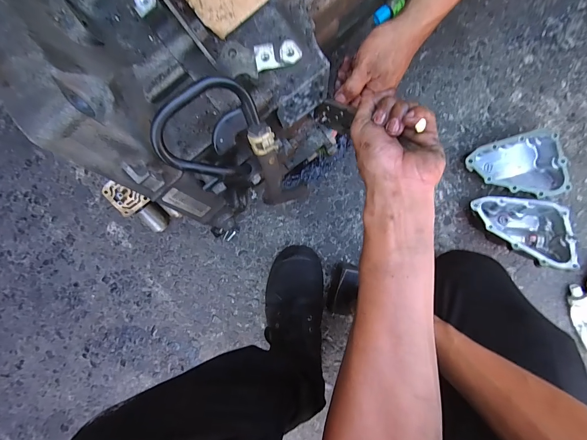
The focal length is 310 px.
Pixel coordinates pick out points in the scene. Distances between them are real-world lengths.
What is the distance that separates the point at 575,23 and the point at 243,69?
633 mm

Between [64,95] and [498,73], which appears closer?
[64,95]

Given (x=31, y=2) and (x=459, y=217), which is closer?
(x=31, y=2)

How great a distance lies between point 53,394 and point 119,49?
2.515ft

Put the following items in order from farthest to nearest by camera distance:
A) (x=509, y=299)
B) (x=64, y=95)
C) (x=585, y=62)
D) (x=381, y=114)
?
(x=585, y=62) → (x=509, y=299) → (x=381, y=114) → (x=64, y=95)

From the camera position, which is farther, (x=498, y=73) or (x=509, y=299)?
(x=498, y=73)

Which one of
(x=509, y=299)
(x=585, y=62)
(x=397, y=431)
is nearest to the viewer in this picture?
(x=397, y=431)

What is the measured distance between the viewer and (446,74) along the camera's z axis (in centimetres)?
56.4

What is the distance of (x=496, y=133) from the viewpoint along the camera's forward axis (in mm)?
565

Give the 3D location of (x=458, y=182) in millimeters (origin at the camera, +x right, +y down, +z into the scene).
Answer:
(306, -70, 580)

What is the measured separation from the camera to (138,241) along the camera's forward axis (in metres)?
0.639

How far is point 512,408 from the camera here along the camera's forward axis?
0.284 meters

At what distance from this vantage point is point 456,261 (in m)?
0.483

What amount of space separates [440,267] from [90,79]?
0.499 metres

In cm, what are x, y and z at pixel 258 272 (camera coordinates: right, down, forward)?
(-7.0, 10.5, 62.5)

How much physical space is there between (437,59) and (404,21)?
0.821ft

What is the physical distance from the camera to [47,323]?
660 mm

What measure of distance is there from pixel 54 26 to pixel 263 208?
1.422 feet

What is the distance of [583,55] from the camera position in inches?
21.25

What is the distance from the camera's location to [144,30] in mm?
245

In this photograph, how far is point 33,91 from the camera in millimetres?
193

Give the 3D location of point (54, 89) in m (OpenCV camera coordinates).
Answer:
(-0.146, -0.080, 0.192)

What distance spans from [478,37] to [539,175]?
26.8cm
